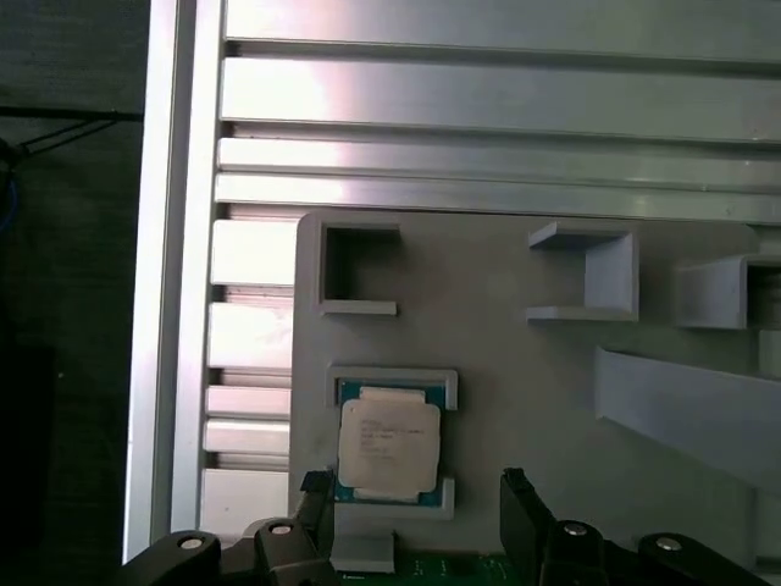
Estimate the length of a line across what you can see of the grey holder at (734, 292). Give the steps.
True size ~ 2.8 cm
Edges: (728, 258), (728, 329)
Apparent size = 329 - 258 = 71 px
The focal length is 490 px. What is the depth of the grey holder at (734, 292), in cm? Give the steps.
Distance = focal length * true size / apparent size = 490 * 2.8 / 71 = 19.3 cm
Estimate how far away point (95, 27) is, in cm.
111.3
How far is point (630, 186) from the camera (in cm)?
23.4
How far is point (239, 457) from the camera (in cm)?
23.3
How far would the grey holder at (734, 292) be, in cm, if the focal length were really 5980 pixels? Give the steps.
Distance = focal length * true size / apparent size = 5980 * 2.8 / 71 = 235.8 cm
